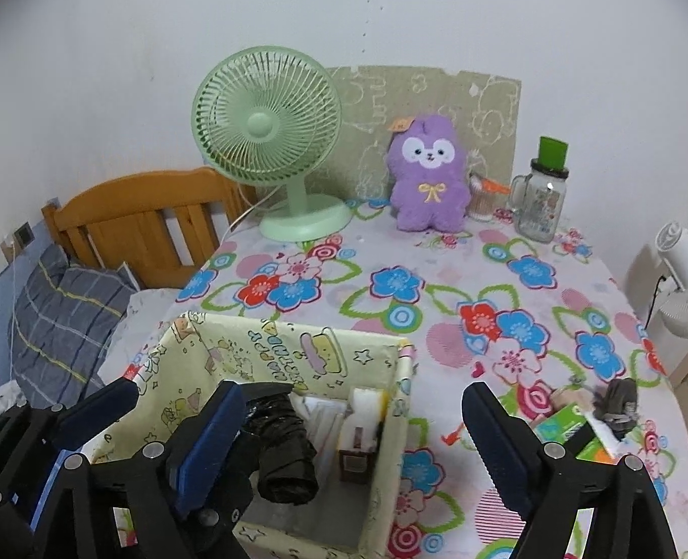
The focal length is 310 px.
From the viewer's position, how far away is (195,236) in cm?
75.3

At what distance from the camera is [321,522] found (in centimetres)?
18.3

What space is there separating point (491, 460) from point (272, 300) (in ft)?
1.189

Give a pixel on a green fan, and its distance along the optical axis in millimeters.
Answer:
[264, 128], 371 millimeters

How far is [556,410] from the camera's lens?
229mm

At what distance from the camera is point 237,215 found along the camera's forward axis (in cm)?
68.1

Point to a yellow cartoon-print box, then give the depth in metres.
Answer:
[386,441], 0.155 metres

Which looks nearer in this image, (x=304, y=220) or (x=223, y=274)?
(x=223, y=274)

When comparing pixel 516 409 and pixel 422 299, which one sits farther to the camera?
pixel 422 299

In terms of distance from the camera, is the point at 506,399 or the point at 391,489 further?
the point at 506,399

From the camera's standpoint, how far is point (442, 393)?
0.276m

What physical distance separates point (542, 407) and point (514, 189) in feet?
1.339

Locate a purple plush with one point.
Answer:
[429,173]

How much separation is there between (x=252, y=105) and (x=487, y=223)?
17.80 inches

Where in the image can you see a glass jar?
[540, 209]

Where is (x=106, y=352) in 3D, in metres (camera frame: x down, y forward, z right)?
(0.180, 0.634, -0.634)

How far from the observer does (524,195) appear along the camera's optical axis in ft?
1.551

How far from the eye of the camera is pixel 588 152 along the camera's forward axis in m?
0.476

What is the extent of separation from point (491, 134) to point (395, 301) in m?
0.416

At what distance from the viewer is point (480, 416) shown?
8.9 cm

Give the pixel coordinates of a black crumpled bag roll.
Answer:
(285, 461)

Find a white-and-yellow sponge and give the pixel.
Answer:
[368,406]

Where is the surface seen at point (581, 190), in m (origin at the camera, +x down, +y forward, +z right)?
(-0.214, 0.530, 0.530)
